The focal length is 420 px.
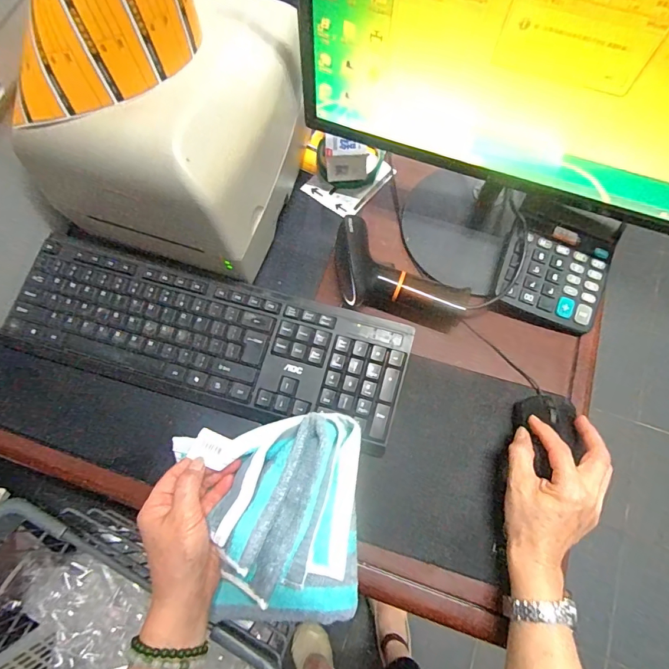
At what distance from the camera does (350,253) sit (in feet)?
1.444

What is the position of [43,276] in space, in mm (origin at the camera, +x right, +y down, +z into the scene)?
(-320, -63, 472)

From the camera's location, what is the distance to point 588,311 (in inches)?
18.19

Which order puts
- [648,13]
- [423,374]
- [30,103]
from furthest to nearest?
[423,374]
[30,103]
[648,13]

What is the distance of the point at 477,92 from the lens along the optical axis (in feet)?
1.211

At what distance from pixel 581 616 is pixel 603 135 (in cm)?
115.3

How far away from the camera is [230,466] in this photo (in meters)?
0.391

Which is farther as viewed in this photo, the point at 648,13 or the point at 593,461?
the point at 593,461

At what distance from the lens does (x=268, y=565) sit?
339mm

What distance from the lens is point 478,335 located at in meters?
0.479

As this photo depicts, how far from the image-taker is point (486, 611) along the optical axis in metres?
0.375

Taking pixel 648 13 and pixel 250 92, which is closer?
pixel 648 13

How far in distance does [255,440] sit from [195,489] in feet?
0.224

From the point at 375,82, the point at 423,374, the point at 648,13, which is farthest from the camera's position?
the point at 423,374

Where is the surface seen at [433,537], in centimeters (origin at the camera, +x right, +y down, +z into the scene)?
(9.5, 19.7, 40.2)

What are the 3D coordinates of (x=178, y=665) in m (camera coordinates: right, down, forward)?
(-0.113, 0.241, 0.299)

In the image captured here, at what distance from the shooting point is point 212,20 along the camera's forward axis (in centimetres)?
38.8

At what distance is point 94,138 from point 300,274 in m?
0.233

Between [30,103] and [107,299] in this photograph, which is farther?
[107,299]

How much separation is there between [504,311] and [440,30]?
0.270 metres

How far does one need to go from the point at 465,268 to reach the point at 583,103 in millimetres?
192

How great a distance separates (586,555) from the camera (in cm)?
106.5

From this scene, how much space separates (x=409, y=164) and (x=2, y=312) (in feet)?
1.640
